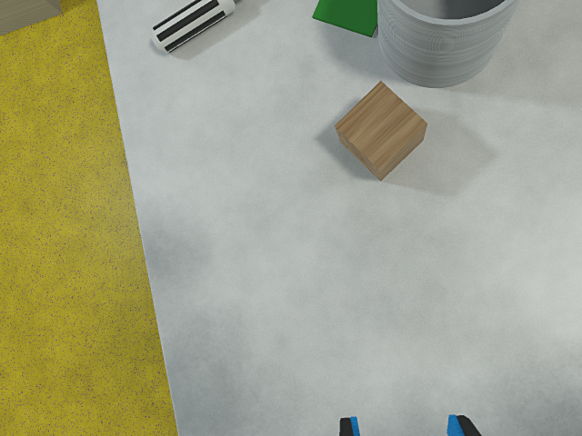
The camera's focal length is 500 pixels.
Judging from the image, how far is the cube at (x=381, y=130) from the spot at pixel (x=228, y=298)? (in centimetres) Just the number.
16.0
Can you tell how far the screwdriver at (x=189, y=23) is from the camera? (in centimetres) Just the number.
37.3
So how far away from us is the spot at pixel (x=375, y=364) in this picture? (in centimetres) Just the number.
33.9
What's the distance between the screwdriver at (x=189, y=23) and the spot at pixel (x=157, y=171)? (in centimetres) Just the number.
11.3
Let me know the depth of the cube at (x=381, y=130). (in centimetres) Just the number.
31.4
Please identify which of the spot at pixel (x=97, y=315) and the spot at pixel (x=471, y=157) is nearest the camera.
spot at pixel (x=471, y=157)
